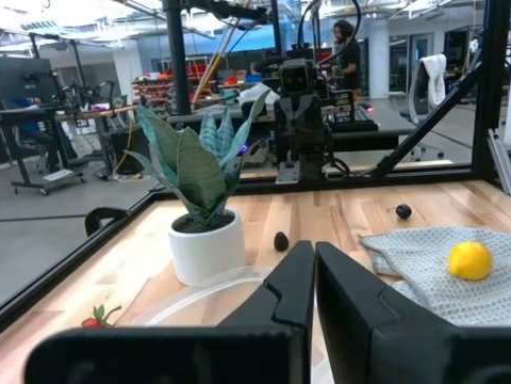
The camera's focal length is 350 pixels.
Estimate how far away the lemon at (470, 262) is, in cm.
36.8
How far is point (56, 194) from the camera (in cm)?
342.3
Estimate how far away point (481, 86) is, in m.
0.666
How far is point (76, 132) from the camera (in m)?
3.815
